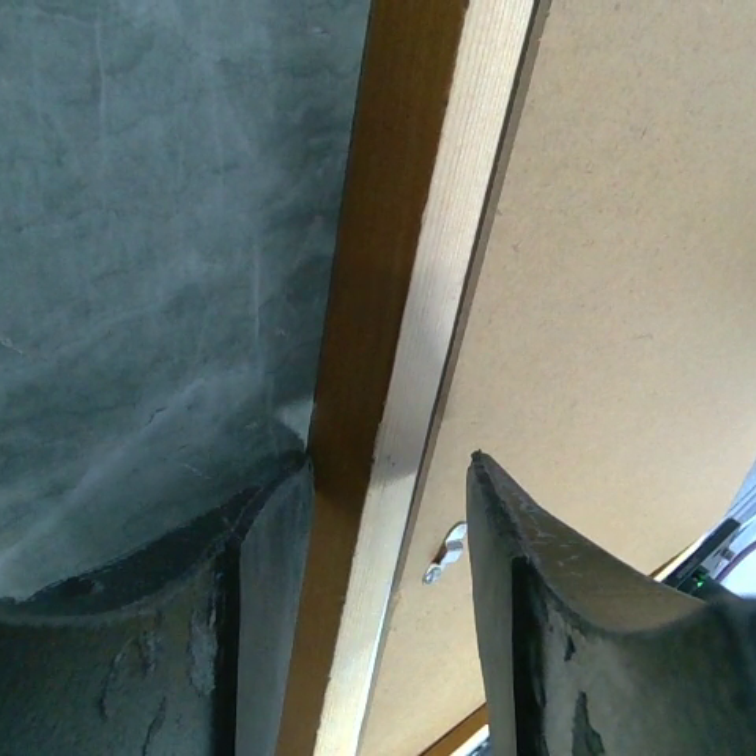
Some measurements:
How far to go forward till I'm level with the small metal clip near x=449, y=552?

0.007 m.

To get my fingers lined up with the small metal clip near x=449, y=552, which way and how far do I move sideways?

Right 0.016 m.

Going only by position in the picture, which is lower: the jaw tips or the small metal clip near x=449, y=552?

The small metal clip near x=449, y=552.

